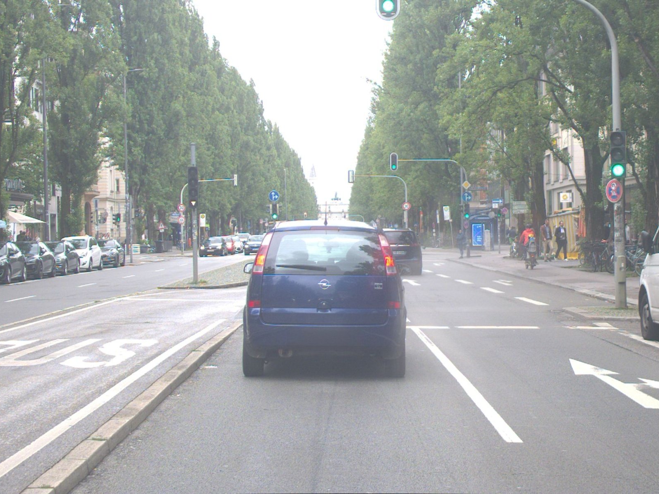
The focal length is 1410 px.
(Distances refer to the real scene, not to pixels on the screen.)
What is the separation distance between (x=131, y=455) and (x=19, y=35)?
60.6 meters

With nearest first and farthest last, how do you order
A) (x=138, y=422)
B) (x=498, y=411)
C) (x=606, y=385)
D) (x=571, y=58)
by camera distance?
(x=138, y=422), (x=498, y=411), (x=606, y=385), (x=571, y=58)

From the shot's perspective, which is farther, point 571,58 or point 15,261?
point 571,58

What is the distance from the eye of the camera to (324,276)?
13.8m

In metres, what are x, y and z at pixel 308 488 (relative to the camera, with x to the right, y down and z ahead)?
(-0.13, 1.42, 8.34)

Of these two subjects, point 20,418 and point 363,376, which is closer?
point 20,418

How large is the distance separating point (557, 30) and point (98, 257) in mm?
25747

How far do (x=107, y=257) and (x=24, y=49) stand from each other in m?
11.2

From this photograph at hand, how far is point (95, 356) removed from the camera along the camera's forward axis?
51.8 ft

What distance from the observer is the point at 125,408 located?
1108cm

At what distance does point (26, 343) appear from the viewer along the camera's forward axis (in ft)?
58.9

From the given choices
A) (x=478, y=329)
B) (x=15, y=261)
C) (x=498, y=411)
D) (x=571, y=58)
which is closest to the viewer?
(x=498, y=411)

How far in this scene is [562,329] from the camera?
847 inches

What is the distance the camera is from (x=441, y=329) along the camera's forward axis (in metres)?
21.8

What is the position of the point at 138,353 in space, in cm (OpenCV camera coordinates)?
(-220, 121, 1629)

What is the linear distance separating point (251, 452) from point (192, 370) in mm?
4727

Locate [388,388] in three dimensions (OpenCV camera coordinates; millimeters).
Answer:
(563, 1351, 13526)

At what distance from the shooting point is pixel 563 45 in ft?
176

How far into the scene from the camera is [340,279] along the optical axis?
13.7 meters

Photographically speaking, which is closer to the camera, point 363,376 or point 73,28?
point 363,376

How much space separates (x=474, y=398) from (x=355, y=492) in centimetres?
480

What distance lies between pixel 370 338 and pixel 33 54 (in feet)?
200

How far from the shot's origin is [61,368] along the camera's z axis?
1436 centimetres
